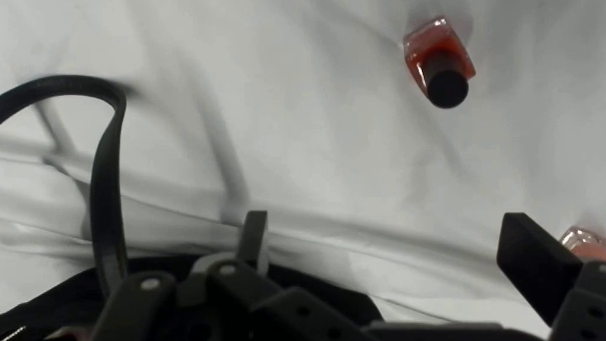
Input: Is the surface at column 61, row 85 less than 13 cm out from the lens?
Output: no
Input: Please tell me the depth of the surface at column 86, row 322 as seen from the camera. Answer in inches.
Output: 10.3 in
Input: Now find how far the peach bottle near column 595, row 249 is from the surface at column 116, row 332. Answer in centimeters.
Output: 29.2 cm
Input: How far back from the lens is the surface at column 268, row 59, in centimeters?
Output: 27.5 cm
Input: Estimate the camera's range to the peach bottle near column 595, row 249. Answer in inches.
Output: 10.9 in
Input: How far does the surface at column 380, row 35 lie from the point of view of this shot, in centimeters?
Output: 25.6 cm
